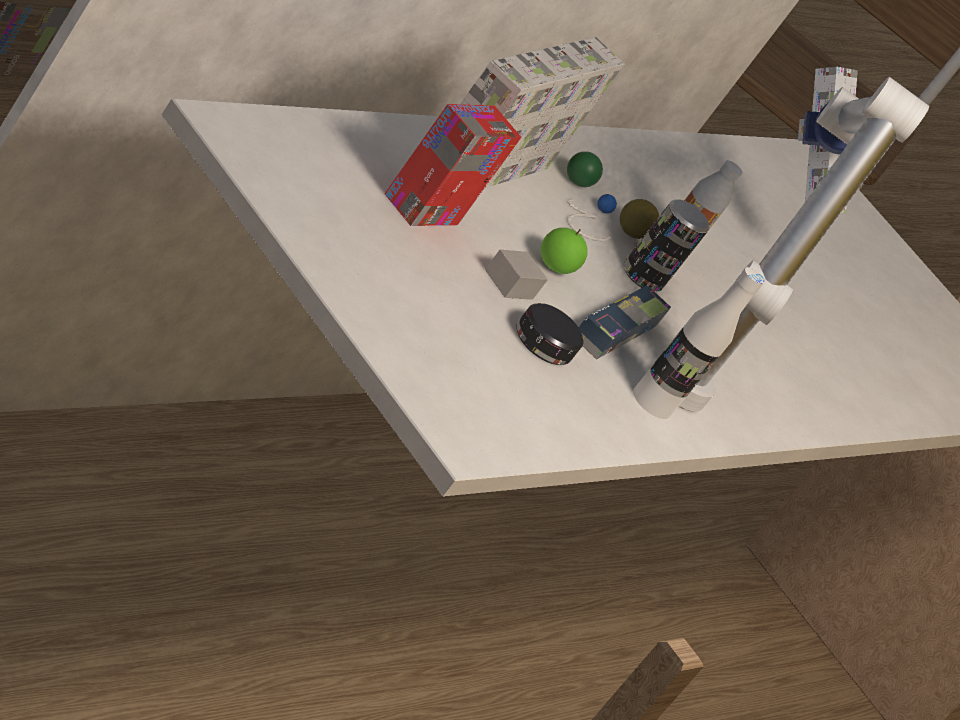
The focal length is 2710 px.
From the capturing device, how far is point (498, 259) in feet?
11.585

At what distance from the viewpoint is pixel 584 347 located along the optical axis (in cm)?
354.1

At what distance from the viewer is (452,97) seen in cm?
417.1

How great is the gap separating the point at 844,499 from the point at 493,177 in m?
1.462

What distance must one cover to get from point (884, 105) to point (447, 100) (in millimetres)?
915

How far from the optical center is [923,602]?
4.826 m

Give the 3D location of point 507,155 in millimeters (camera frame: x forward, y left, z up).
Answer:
(3535, -36, 266)

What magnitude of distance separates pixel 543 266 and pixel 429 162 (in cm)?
25.0

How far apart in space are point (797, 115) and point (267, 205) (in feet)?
7.769

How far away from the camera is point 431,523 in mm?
4536

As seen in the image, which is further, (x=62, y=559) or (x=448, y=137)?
(x=62, y=559)

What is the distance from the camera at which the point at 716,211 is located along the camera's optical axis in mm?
3846

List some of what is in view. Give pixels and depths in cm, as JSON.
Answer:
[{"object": "box", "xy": [622, 321], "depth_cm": 357.2}]

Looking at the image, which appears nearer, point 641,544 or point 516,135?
point 516,135

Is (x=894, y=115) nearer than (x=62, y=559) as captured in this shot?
Yes

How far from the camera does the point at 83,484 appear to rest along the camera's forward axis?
408.6 centimetres

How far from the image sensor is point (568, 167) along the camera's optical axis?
3.875 m

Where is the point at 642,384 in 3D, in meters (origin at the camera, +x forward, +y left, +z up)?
(3.514, -0.210, -0.032)
